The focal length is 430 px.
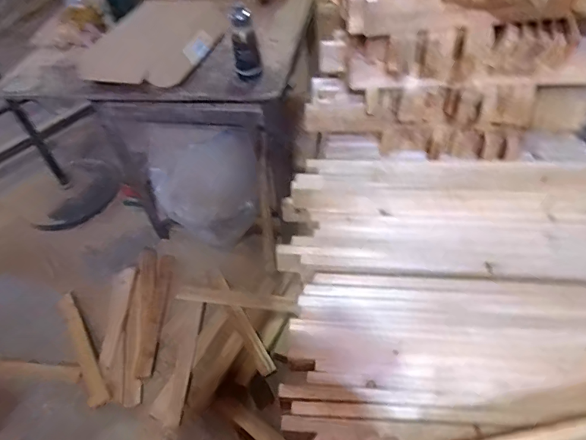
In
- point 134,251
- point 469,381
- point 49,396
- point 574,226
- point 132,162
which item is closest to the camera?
point 469,381

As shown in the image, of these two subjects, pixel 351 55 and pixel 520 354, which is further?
pixel 351 55

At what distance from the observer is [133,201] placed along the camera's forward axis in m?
1.947

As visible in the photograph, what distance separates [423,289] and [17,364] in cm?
162.8

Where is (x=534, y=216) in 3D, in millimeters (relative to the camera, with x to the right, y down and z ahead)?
(409, -7, 726)

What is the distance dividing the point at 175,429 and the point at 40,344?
75.1 cm

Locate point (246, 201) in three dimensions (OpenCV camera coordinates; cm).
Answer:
(-17.9, -7.3, 167.6)

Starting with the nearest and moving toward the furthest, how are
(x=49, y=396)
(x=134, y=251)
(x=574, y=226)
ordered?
(x=574, y=226), (x=49, y=396), (x=134, y=251)

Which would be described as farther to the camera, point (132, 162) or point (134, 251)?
point (134, 251)

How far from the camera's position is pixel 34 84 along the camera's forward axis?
1503 millimetres

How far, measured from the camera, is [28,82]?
1.524 meters

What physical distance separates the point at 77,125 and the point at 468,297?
256.8 centimetres

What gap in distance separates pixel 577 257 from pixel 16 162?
2.640 metres

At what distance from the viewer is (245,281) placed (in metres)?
1.666

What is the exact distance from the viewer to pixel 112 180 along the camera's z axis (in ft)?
6.580

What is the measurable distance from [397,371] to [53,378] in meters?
1.384

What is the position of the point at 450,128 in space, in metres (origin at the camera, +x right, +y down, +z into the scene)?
(0.292, -0.169, 0.794)

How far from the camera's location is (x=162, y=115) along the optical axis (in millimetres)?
1388

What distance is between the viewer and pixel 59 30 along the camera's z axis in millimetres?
1471

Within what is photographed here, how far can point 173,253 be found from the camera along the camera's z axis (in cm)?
178.4

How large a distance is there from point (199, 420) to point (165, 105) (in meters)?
0.977

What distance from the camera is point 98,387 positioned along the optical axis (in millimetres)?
1467

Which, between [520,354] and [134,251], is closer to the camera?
[520,354]
